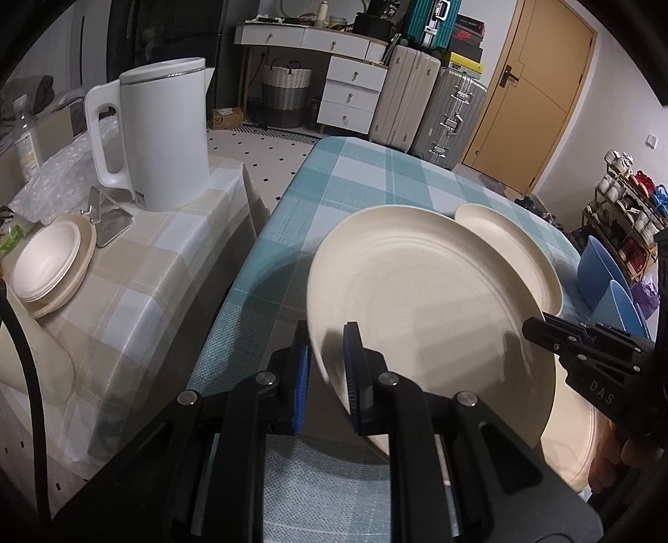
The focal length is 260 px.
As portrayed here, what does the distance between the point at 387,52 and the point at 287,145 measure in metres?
1.012

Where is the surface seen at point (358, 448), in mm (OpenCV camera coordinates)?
(21, 128, 137)

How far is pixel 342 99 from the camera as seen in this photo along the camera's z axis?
158.3 cm

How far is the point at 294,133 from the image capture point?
72.07 inches

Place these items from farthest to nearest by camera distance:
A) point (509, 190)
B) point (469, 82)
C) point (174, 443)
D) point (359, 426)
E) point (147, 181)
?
point (509, 190), point (469, 82), point (147, 181), point (359, 426), point (174, 443)

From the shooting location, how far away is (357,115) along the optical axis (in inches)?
64.97

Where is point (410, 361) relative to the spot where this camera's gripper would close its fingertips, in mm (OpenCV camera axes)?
(54, 31, 20)

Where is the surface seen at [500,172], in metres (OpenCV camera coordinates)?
(1.900, -0.944, 2.205)

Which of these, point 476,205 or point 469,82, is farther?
point 469,82

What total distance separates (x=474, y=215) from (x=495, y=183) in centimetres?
261.4

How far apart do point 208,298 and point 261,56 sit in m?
2.056

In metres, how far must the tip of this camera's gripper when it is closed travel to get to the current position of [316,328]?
0.006

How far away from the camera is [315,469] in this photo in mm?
123

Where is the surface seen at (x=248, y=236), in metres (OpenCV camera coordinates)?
(-0.192, -0.057, 0.610)

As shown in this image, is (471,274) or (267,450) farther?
(471,274)

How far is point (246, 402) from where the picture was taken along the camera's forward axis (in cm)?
6.3

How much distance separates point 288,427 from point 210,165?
57.1 centimetres

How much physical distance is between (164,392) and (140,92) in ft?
1.452

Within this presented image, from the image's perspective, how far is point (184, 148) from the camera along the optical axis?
0.332 m

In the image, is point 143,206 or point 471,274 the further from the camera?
point 143,206

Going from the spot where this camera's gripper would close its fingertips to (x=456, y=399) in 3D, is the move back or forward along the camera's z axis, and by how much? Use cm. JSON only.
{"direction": "back", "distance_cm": 6.7}

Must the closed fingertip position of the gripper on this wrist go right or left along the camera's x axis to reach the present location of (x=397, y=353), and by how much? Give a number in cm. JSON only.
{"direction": "right", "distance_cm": 4.5}

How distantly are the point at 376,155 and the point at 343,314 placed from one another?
40.3 cm

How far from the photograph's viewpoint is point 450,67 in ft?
4.389

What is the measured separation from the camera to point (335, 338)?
0.136m

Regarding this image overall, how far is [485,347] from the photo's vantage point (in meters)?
0.165

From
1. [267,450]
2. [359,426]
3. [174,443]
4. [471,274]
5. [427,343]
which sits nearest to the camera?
[174,443]
